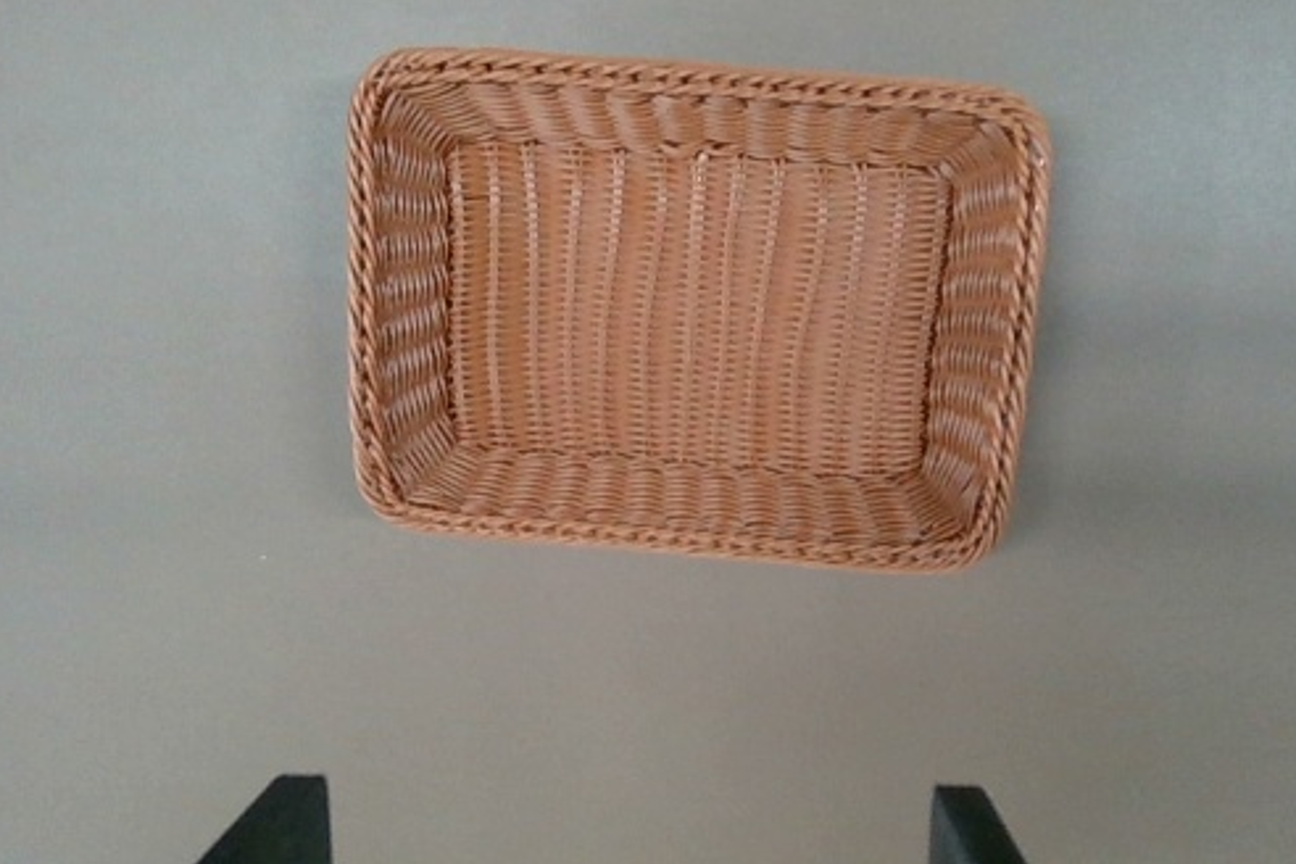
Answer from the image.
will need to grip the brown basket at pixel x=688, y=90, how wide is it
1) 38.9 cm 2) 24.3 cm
2) 24.3 cm
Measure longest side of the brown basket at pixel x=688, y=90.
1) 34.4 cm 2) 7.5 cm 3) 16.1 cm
1) 34.4 cm
